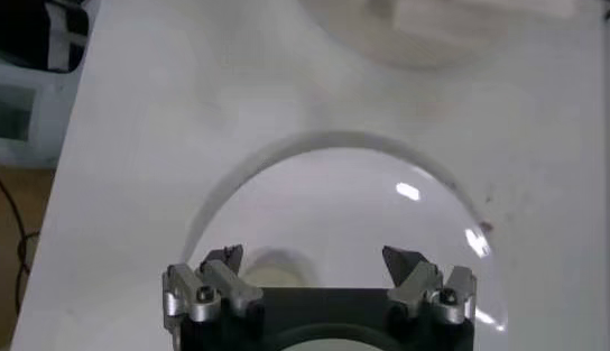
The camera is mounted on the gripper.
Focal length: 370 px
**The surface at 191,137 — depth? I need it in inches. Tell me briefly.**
It's roughly 14 in from the lens.

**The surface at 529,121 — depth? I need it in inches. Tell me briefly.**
It's roughly 17 in from the lens.

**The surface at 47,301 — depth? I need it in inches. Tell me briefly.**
It's roughly 13 in from the lens.

